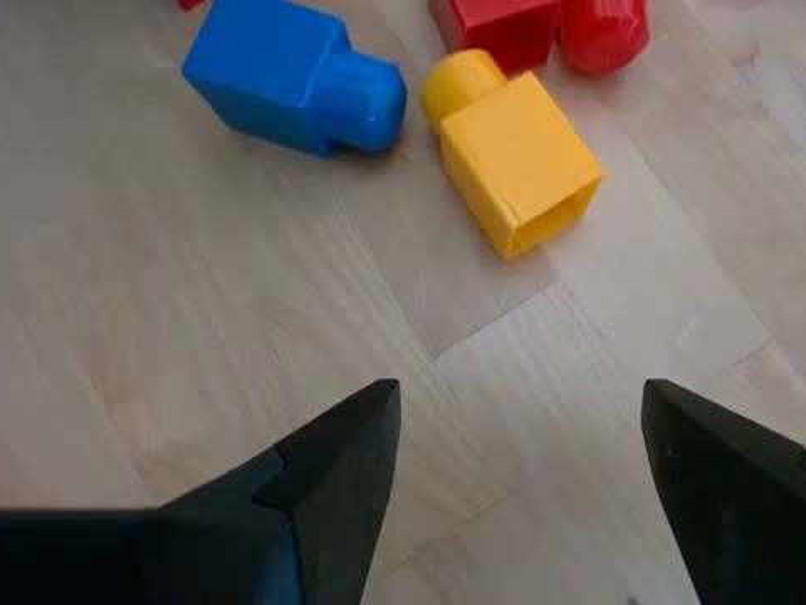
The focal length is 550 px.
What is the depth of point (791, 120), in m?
0.184
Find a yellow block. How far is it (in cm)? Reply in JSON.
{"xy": [521, 162], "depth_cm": 14.8}
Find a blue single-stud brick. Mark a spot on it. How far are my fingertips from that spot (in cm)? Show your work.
Where the fingertips would meet: at (523, 399), depth: about 10.9 cm
Blue single-stud brick: at (304, 93), depth: about 15.2 cm
Forward = object depth - fingertip depth = 15.2 - 10.9 = 4.3 cm
Right of the fingertips: about -5.7 cm
Down from the fingertips: about -7.8 cm
Total distance = sqrt(forward^2 + right^2 + down^2) = sqrt(4.3^2 + (-5.7)^2 + (-7.8)^2) = 10.6 cm
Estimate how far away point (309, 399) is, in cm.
16.5
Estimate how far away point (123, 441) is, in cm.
16.3
